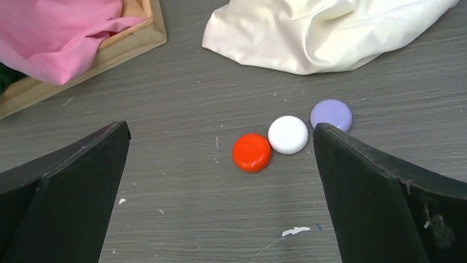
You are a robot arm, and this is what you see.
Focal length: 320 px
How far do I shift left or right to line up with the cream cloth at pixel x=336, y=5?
Right 0.151m.
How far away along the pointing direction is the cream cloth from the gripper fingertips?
0.279m.
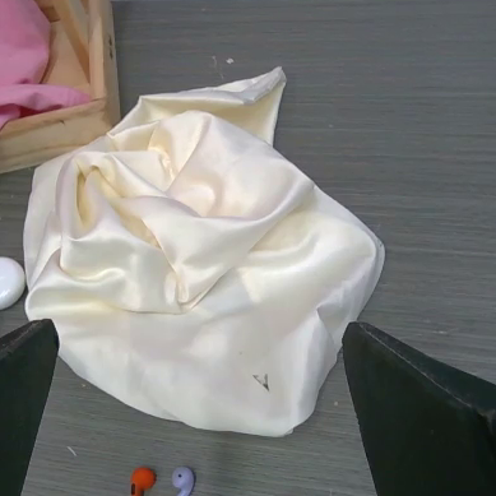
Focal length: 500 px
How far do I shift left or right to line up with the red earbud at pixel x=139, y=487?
Left 0.044m.
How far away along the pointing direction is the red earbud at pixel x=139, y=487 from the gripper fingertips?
0.027m.
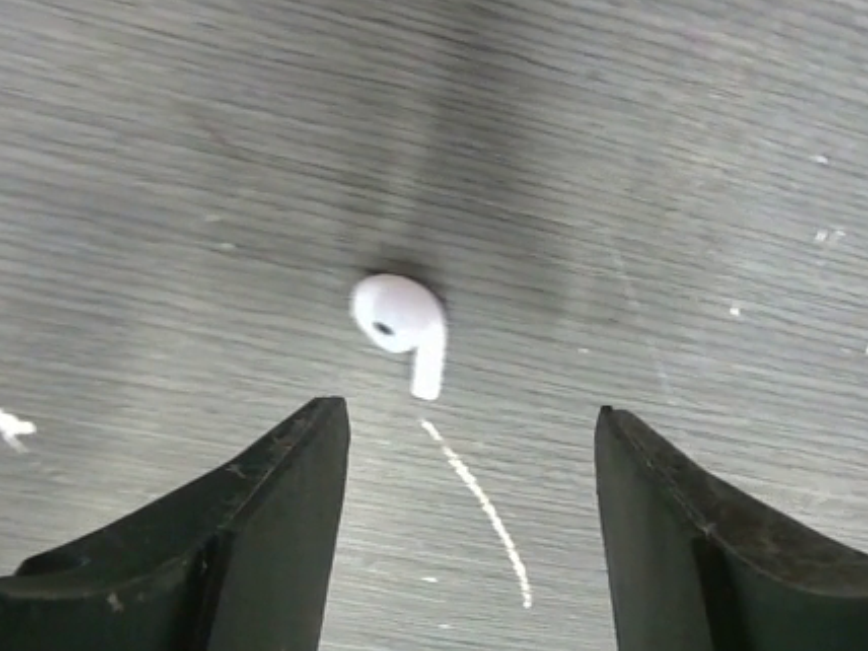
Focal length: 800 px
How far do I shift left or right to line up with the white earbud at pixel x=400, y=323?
Left 0.014m.
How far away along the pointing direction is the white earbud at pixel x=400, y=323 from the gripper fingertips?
0.020m.
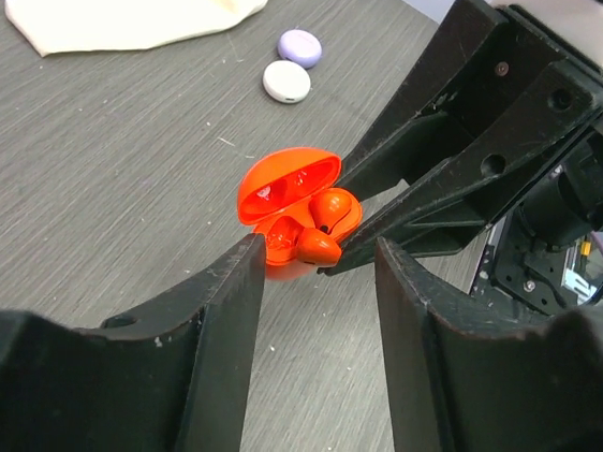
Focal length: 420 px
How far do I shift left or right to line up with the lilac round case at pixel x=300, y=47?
Left 0.024m.
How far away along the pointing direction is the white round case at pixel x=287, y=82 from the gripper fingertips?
0.278m.
